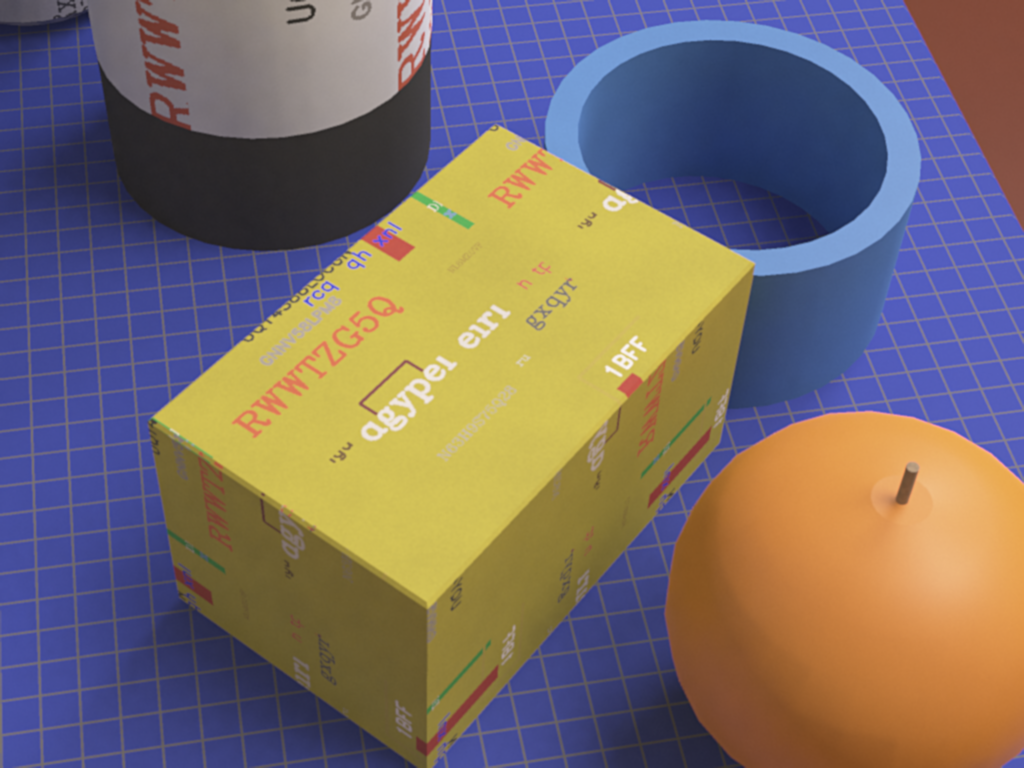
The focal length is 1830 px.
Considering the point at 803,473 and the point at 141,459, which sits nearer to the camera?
the point at 803,473

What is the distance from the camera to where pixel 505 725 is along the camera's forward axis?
1.294 ft

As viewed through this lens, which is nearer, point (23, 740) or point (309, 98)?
point (23, 740)

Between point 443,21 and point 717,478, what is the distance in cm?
22.7

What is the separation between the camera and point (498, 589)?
365mm

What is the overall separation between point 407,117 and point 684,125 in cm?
7.5

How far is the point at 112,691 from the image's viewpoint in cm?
39.6

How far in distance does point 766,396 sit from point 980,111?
1.091m

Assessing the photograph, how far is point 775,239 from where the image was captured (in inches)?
19.44

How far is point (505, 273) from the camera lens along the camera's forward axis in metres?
0.393

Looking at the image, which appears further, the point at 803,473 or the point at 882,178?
the point at 882,178

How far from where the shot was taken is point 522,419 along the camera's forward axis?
367 millimetres

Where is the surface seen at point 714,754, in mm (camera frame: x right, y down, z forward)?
(43, 79, 392)

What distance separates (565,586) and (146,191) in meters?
0.166

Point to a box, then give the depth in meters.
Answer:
(450,436), 0.363 meters

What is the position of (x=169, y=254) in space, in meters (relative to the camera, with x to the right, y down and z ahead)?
(-0.090, -0.034, 0.482)

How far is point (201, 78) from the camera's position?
1.444 feet

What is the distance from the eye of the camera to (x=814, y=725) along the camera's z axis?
1.116 feet
